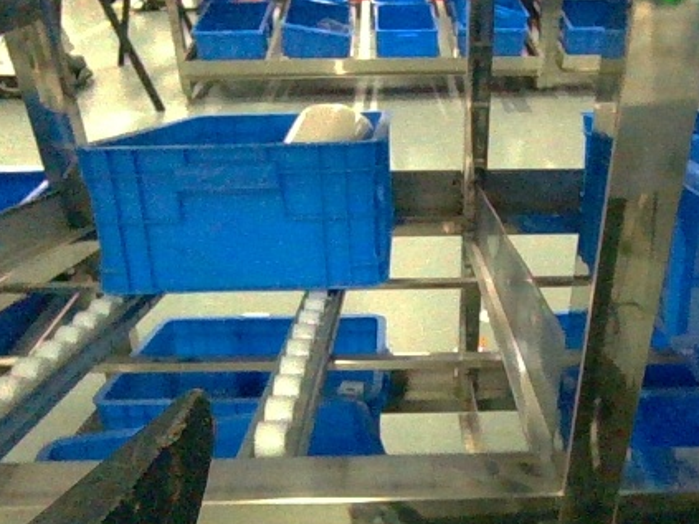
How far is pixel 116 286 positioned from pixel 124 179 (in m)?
0.120

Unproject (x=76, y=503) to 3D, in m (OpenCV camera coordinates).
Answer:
(-0.030, 0.027, 0.079)

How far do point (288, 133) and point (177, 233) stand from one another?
1.036 ft

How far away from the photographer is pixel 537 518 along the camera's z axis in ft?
1.355

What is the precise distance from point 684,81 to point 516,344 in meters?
0.424

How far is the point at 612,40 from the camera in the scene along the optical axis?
0.983ft

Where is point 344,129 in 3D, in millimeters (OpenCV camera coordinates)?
(-5, -186, 958)

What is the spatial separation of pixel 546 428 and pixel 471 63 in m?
0.639

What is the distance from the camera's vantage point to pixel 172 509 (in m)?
0.089

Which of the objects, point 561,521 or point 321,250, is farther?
point 321,250

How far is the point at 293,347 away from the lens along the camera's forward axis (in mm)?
634

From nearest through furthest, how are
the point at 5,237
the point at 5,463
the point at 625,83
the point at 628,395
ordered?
the point at 625,83
the point at 628,395
the point at 5,463
the point at 5,237

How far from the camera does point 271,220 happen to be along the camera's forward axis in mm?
709

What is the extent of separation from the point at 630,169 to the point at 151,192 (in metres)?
0.525

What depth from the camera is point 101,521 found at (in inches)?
2.96

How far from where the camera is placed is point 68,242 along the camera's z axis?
1.053m

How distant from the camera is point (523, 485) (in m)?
0.417

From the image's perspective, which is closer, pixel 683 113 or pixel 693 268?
pixel 683 113

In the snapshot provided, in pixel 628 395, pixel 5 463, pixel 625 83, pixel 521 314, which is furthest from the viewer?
pixel 521 314

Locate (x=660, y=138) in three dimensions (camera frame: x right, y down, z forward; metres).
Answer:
(0.141, -0.056, 0.289)

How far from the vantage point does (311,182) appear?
2.270 ft

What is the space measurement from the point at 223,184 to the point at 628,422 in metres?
0.466
